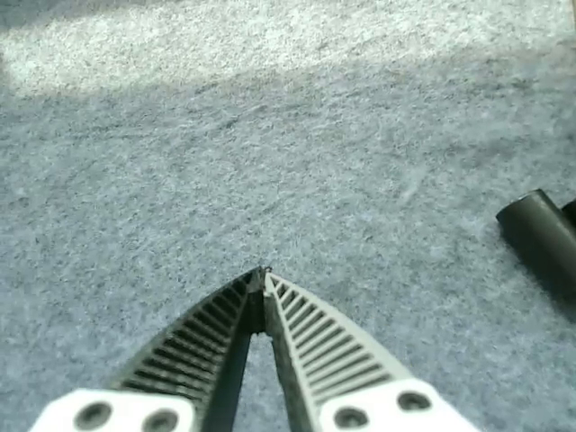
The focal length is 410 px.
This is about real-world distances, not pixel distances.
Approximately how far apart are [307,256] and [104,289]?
9.2 cm

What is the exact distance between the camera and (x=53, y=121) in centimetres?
22.2

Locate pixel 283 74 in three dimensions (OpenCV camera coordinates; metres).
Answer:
(-0.003, -0.070, 0.200)

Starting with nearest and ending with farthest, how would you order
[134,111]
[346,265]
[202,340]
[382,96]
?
[202,340], [346,265], [382,96], [134,111]

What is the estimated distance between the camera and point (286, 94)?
19.6 centimetres

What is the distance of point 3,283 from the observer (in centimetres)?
19.3

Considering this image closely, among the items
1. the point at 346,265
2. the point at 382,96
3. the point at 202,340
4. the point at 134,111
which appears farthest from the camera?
the point at 134,111

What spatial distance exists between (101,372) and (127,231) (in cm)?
6.1

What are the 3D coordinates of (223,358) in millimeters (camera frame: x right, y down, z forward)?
(-15, 32, 92)

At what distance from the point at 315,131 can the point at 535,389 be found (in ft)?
0.42

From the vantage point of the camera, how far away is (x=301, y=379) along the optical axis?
84 mm

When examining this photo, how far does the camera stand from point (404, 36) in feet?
0.63

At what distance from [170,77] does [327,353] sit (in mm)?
176

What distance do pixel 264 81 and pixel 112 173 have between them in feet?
0.29

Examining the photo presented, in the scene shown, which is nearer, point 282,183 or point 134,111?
point 282,183

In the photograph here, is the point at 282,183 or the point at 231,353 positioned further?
the point at 282,183

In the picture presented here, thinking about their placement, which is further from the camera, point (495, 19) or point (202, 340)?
point (495, 19)

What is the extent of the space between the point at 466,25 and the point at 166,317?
18.7 cm

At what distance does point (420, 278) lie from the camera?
15.5 centimetres

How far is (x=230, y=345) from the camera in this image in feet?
0.32

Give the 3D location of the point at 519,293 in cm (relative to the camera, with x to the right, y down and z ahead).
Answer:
(8.3, 2.8, 14.7)

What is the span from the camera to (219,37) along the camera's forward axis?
0.713 ft

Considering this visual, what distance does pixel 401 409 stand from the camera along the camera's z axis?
0.244 feet
